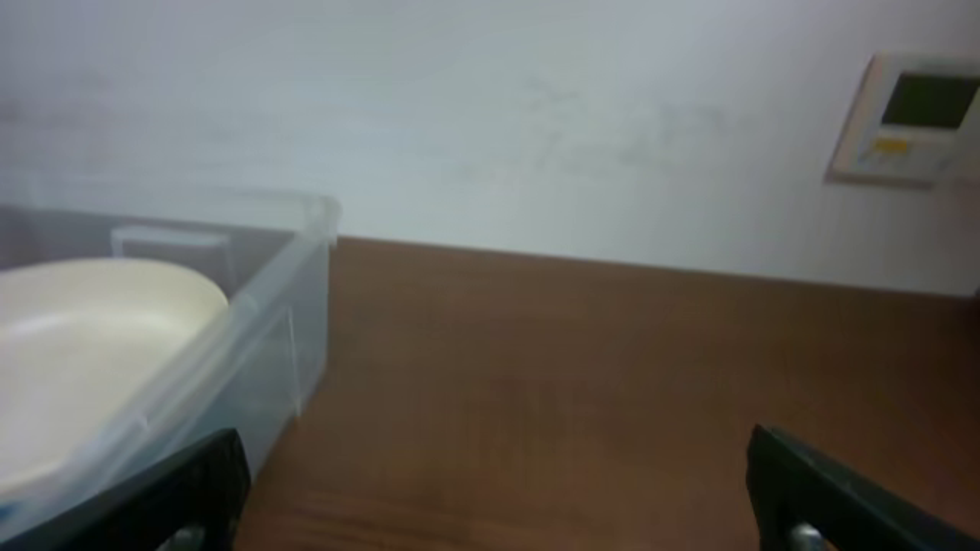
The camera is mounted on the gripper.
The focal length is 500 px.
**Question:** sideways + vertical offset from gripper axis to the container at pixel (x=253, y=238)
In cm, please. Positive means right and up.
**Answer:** [-18.2, -6.3]

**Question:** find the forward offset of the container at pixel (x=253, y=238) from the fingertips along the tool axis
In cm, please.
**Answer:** 28.7

